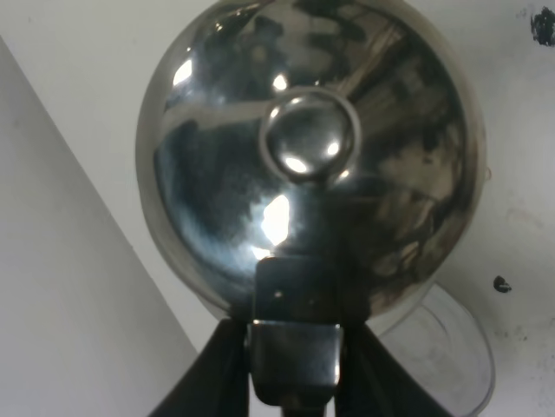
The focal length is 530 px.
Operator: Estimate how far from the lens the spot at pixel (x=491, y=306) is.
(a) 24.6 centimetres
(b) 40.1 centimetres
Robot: (a)
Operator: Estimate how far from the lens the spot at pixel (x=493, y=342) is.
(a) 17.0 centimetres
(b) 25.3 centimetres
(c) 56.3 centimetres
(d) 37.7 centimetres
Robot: (b)
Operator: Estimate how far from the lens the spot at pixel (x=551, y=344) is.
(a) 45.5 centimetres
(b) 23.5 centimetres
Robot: (b)
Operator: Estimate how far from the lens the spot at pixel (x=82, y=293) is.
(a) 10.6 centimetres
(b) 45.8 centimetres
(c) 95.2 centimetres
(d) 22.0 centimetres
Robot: (b)
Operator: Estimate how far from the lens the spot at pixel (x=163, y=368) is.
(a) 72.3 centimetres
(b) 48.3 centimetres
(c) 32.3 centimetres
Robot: (b)
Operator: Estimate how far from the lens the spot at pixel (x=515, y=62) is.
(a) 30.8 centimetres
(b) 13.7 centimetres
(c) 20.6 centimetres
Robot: (c)
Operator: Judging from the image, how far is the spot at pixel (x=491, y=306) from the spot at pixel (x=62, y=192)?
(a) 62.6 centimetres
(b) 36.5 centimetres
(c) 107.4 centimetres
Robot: (b)
